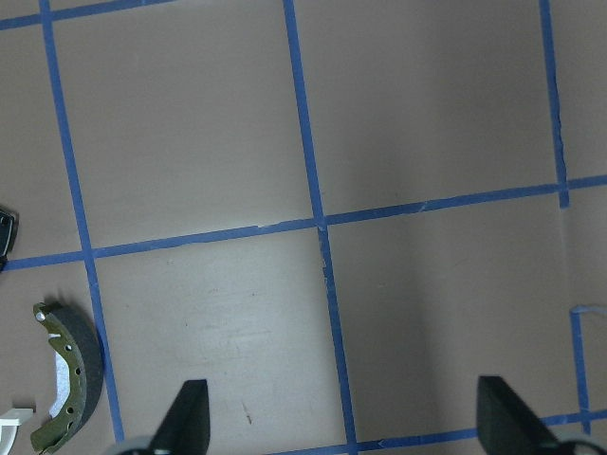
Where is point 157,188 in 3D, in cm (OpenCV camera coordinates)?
(-14.9, -4.1, 44.1)

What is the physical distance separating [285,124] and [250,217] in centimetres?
9.8

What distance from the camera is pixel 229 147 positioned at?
0.437m

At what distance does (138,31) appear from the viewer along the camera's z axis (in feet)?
1.412

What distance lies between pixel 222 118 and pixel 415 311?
0.274 meters

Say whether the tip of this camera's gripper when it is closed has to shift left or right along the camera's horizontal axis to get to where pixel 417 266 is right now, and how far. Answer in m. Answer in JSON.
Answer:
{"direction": "right", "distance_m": 0.100}

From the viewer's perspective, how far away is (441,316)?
446 millimetres

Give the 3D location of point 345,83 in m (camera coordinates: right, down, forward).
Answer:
(0.039, -0.143, 0.431)

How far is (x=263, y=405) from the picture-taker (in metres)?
0.456

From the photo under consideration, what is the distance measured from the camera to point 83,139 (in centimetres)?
43.9

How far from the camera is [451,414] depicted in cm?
45.3

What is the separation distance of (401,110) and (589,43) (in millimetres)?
192

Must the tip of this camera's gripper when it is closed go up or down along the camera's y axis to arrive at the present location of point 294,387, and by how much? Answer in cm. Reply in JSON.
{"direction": "down", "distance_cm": 10.6}

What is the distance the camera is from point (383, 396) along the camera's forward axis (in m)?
0.453

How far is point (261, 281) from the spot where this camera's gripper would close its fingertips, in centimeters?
29.2

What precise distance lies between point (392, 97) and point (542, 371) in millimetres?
316

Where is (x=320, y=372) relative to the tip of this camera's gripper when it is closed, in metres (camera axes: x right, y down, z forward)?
(0.002, 0.089, 0.292)

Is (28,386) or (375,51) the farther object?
(28,386)

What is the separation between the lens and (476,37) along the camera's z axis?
0.426 m

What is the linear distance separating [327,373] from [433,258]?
16.0 centimetres

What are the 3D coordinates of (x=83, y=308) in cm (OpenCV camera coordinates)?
(-22.8, 8.1, 45.1)

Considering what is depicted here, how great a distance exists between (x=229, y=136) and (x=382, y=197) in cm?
16.3

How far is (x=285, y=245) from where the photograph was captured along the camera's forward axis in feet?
1.454
